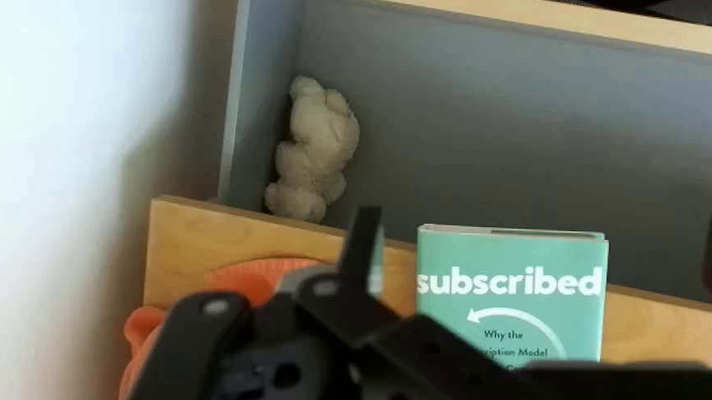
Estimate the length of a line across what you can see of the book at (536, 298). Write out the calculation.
Physical size ≈ 15.7 cm
Edges: (418, 293), (603, 302)
Apparent size = √((603 − 418)² + (302 − 293)²) = 185 px
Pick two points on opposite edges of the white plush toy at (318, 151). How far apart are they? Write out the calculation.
Physical size ≈ 8.6 cm
Edges: (280, 143), (349, 159)
Apparent size = √((349 − 280)² + (159 − 143)²) = 71 px
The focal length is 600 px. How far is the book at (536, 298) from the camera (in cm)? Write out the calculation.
Depth = focal length × physical size / apparent size = 600 × 15.7 / 185 = 50.9 cm
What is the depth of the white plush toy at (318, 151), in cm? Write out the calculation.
Depth = focal length × physical size / apparent size = 600 × 8.6 / 71 = 72.7 cm
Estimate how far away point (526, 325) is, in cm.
51.9
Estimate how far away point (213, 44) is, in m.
0.74
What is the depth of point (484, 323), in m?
0.52
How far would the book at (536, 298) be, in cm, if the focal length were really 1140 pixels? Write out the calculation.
Depth = focal length × physical size / apparent size = 1140 × 15.7 / 185 = 96.7 cm
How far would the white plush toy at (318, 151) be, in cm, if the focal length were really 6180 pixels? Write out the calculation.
Depth = focal length × physical size / apparent size = 6180 × 8.6 / 71 = 748.6 cm
